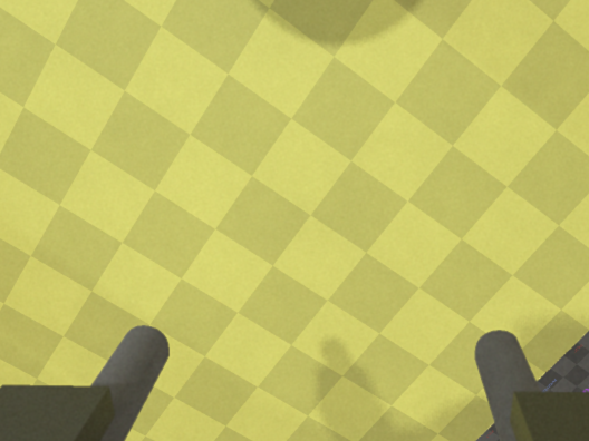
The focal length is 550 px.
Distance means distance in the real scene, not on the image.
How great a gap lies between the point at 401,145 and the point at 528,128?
0.058 meters

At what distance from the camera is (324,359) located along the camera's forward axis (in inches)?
11.69

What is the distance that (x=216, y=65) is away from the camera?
248 mm

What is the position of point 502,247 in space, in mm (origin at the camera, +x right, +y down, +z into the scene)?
(102, 13, 263)

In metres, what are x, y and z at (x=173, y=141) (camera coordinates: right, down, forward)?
(-0.055, -0.036, 0.263)

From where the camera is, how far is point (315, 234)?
27.2 centimetres

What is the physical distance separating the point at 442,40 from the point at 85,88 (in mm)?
158

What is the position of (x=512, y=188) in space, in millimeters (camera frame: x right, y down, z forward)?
(103, -15, 252)

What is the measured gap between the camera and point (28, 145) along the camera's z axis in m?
0.271

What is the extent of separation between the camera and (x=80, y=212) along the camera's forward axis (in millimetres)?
280

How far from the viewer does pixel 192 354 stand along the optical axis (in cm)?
30.4

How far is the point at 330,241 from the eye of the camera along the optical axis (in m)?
0.272

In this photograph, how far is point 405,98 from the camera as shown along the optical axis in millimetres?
243

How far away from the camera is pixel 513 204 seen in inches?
10.04
